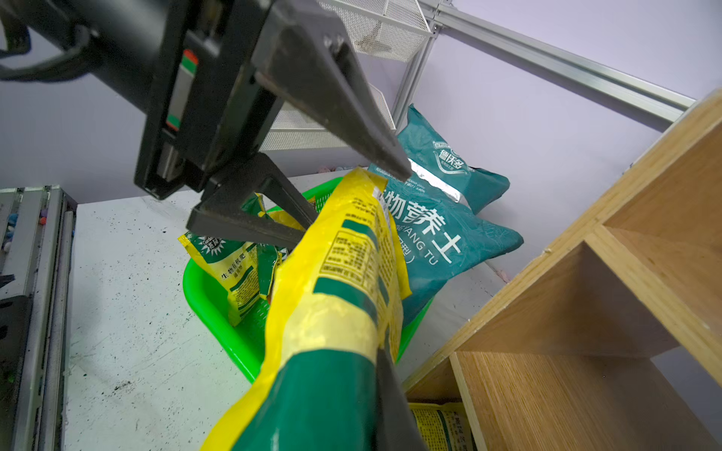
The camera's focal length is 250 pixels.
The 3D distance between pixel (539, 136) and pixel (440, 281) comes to 39.6 cm.
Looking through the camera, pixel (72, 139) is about 39.6 cm away.
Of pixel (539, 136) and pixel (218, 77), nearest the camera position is pixel (218, 77).
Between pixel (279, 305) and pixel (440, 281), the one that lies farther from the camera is pixel (440, 281).
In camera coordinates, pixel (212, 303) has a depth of 29.1 cm.
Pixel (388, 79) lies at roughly 66.8 cm from the camera.
